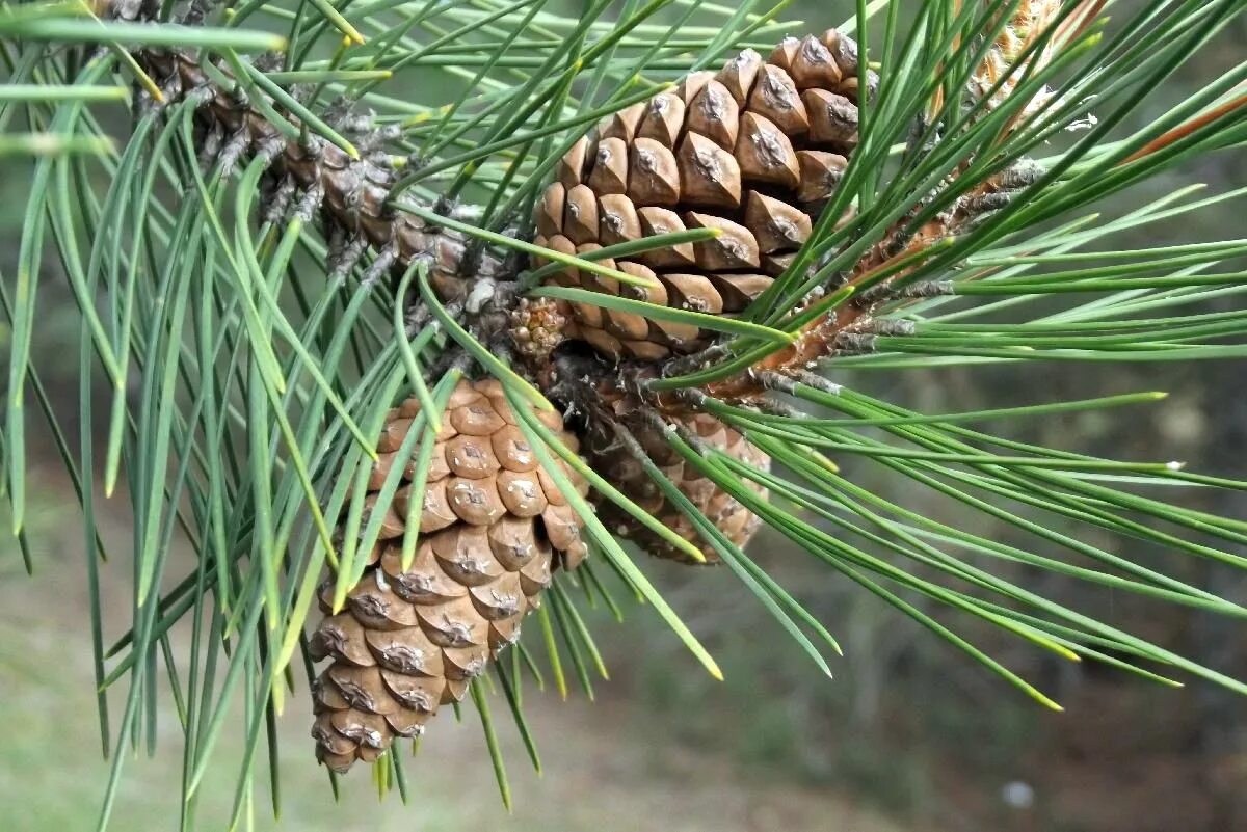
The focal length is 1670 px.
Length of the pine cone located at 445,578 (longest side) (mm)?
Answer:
62 millimetres
